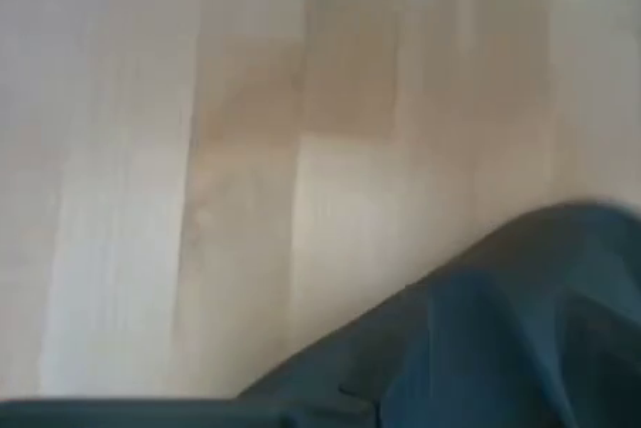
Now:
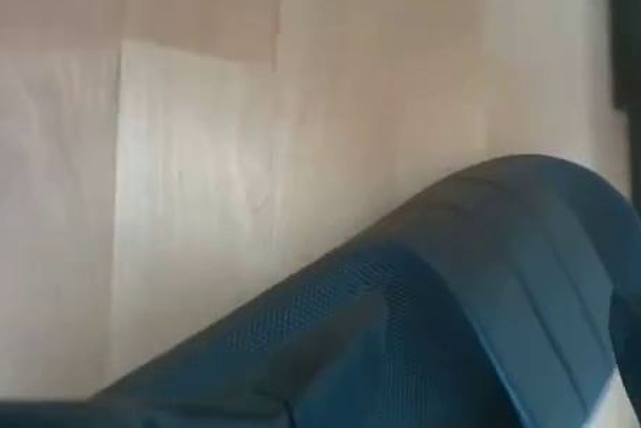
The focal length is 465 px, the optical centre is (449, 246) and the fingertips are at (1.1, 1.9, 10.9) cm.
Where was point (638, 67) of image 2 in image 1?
out of view
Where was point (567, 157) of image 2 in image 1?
[624, 196]
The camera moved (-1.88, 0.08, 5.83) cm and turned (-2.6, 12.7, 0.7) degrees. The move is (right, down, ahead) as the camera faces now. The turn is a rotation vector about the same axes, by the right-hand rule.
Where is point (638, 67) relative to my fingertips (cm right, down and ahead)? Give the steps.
Same point in image 1: out of view, so can't triangulate
Depth by eye ≈ 26.0 cm
Right of the camera ≈ 10.7 cm
Down from the camera ≈ -10.1 cm
Offset = (right, down, depth) − fingertips = (10.7, -10.1, 26.0) − (1.1, 1.9, 10.9) = (9.6, -12.0, 15.1) cm
Between the fingers? no
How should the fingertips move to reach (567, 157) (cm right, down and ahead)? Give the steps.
Same point in image 1: (624, 196)
Lens distortion: small
With the camera's turn undone = (624, 196) rotated by (2.6, -12.7, -0.7) degrees = (514, 176)
Shift in x = 514 − 567 = -53 px
Pixels from centre = 514 − 449 = 65 px
Depth = (focal length × move right − pixels from centre × move ahead) ÷ shift = (465 × (-1.88) − 65 × 5.83) ÷ (-53) = (-874.2 − 378.95) ÷ (-53) = -1253.15 ÷ (-53) = 23.6 cm
Right of the camera = (x − centre x) × depth ÷ focal length = (567 − 449) × 23.6 ÷ 465 = 6.0 cm
Down from the camera = (y − centre y) × depth ÷ focal length = (157 − 246) × 23.6 ÷ 465 = -4.5 cm
Offset = (right, down, depth) − fingertips = (6.0, -4.5, 23.6) − (1.1, 1.9, 10.9) = (4.9, -6.4, 12.7) cm
Between the fingers? no
